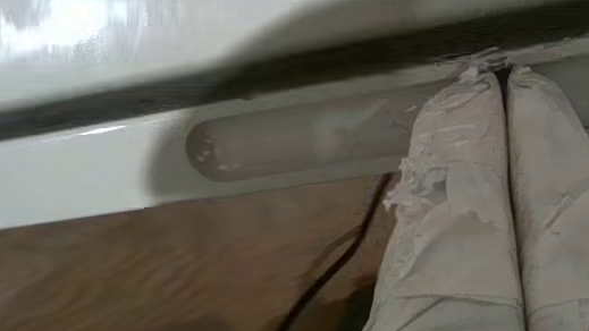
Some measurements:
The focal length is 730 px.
1. Pixel x=35, y=276 vs pixel x=260, y=242, which is nearer the lens?
A: pixel x=35, y=276
B: pixel x=260, y=242
B
2. How far would I have to move to get from pixel x=100, y=310 to pixel x=260, y=242 in a straight line?
A: 9.9 inches
B: 38.1 inches
C: 19.5 inches
D: 5.1 inches
A
3. Could you estimate how far pixel x=286, y=256 is from the camera?
A: 7.2 inches
B: 33.9 inches
C: 3.3 inches
D: 15.6 inches
B
